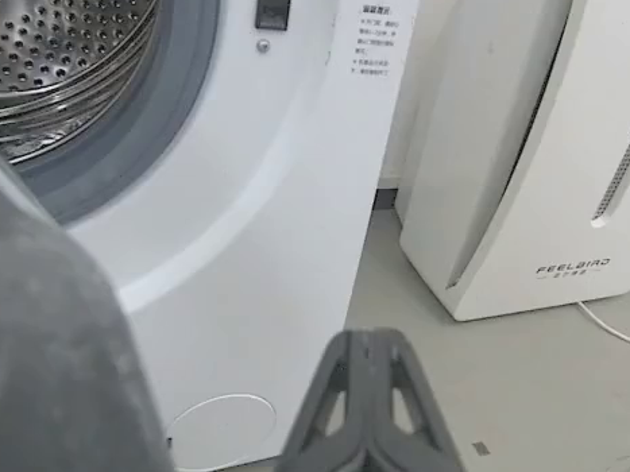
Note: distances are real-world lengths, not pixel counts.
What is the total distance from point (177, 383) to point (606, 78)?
57.5cm

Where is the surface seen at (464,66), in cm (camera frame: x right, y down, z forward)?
(20.6, -23.4, 93.2)

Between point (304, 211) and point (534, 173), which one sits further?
point (534, 173)

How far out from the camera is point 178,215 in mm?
503

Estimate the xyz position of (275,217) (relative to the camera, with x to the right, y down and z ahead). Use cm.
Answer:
(-3.1, -1.2, 51.3)

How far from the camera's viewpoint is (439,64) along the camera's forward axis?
1052mm

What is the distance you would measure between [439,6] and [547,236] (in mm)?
384

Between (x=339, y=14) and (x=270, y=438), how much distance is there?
1.366 ft

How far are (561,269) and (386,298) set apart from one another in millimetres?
263

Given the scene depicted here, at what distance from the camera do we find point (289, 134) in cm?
49.0

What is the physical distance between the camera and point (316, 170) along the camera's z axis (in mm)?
500

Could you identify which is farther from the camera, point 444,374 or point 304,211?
point 444,374

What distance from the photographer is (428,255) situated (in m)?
1.02

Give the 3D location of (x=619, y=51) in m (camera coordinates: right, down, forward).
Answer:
(0.339, -0.207, 0.732)

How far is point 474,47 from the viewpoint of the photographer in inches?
35.87

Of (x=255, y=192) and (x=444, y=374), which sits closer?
(x=255, y=192)

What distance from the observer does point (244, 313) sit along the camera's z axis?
55.6 centimetres

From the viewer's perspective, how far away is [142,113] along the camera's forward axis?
18.26 inches

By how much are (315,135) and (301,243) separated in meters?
0.09

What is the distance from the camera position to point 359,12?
446mm

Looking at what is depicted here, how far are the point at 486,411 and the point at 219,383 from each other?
39.6cm
